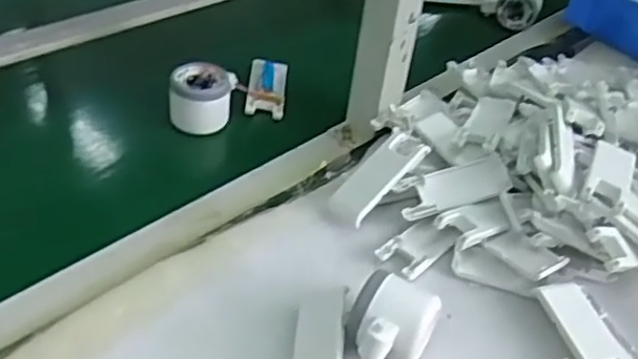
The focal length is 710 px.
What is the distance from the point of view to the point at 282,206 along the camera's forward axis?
2.072 ft

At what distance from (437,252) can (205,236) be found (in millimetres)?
196

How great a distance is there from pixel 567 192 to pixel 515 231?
0.182ft

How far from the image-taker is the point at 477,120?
68.9 centimetres

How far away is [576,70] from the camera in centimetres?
82.5

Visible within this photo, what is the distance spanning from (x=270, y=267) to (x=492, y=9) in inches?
21.38

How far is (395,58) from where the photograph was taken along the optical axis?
67.7cm

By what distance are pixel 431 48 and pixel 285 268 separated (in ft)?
1.845

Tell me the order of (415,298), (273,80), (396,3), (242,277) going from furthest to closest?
(273,80), (396,3), (242,277), (415,298)

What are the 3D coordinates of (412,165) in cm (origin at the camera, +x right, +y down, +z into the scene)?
(8.4, -1.3, 63.7)

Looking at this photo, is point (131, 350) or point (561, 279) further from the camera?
point (561, 279)

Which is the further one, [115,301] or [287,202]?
[287,202]

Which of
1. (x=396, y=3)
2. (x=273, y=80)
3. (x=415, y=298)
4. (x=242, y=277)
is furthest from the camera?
(x=273, y=80)

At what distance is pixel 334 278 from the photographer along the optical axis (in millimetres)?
573

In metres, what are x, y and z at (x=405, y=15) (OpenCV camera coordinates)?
(0.079, -0.151, 0.650)

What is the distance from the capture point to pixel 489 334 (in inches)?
21.95

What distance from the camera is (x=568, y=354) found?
1.748ft

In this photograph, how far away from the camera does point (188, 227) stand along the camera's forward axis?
0.612 meters

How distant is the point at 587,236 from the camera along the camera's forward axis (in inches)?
23.29

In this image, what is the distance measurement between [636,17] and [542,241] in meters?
0.434

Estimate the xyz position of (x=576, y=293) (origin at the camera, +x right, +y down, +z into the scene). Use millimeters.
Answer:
(210, 93, 571)

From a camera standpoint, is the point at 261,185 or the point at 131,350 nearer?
the point at 131,350

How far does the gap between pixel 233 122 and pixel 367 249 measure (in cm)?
22.6
